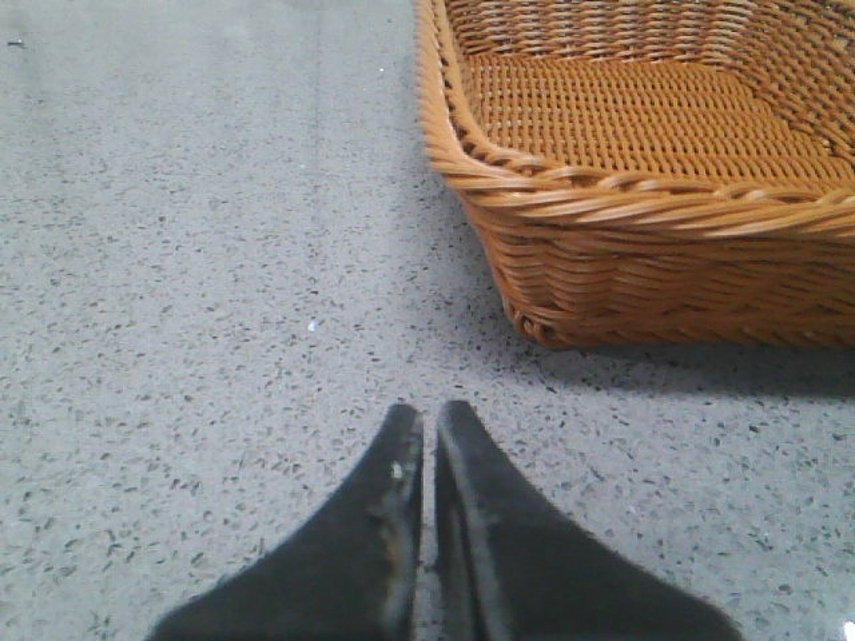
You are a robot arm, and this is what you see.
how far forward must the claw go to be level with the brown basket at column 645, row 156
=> 8.5 in
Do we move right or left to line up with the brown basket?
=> Right
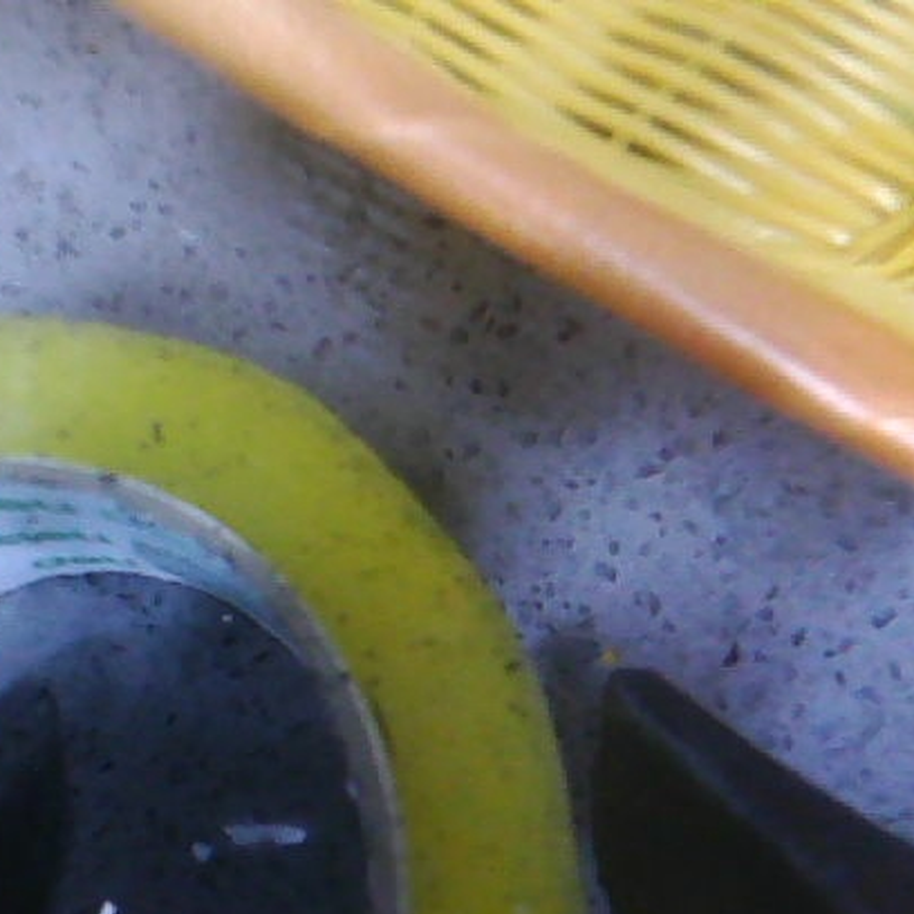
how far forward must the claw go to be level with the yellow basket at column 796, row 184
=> 2.0 in
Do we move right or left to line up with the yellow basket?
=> Right
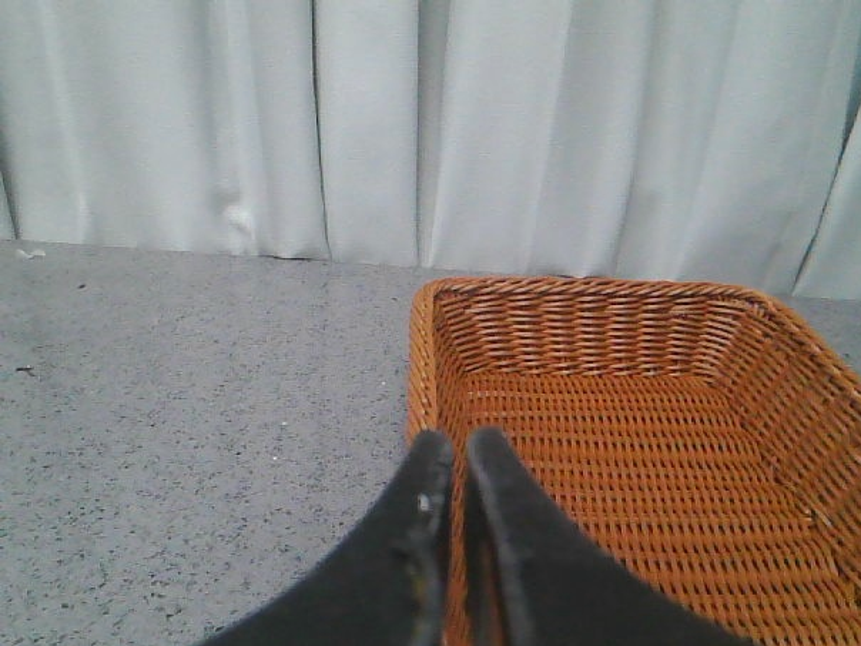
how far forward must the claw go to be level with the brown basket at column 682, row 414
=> 11.3 in
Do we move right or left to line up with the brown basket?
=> Right
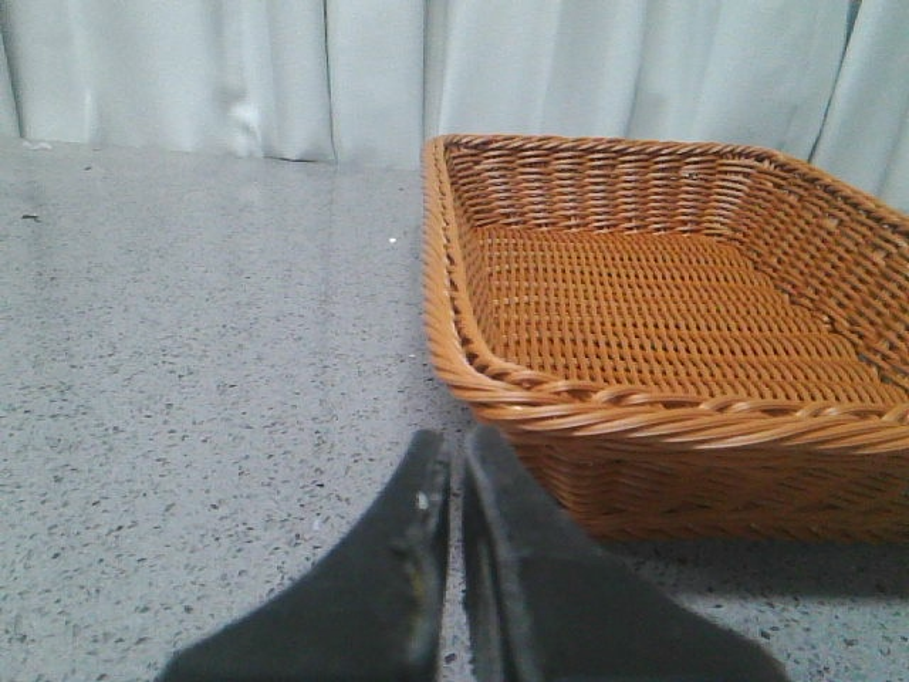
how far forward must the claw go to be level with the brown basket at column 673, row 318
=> 9.2 in
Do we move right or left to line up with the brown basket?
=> Right
